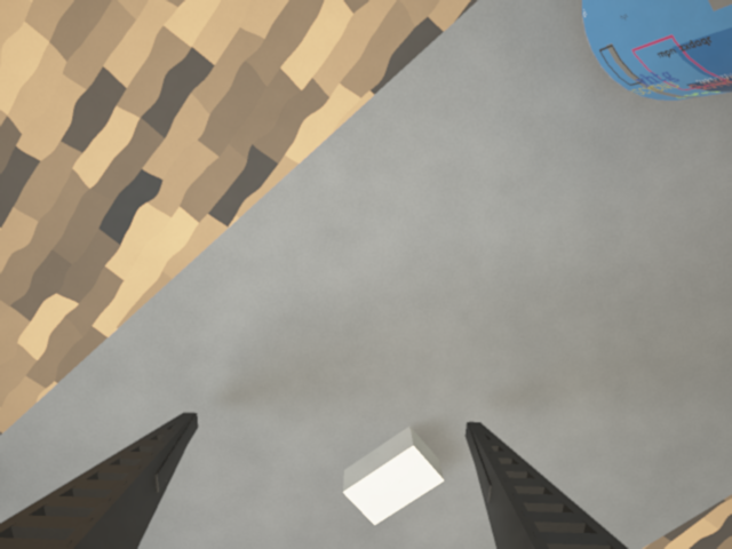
<question>distance camera point [581, 154]
Report lengths in centimetres. Just the number.</question>
<answer>15.4</answer>
<question>distance camera the block located at [392, 476]
Report lengths in centimetres. Just the number.</question>
<answer>17.4</answer>
<question>distance camera point [45, 153]
Report lengths in centimetres. Just the number.</question>
<answer>15.3</answer>
<question>distance camera point [206, 121]
Report lengths in centimetres. Just the number.</question>
<answer>15.1</answer>
<question>distance camera point [679, 121]
Report lengths in centimetres. Just the number.</question>
<answer>15.2</answer>
<question>distance camera point [514, 239]
Report lengths in centimetres. Just the number.</question>
<answer>16.2</answer>
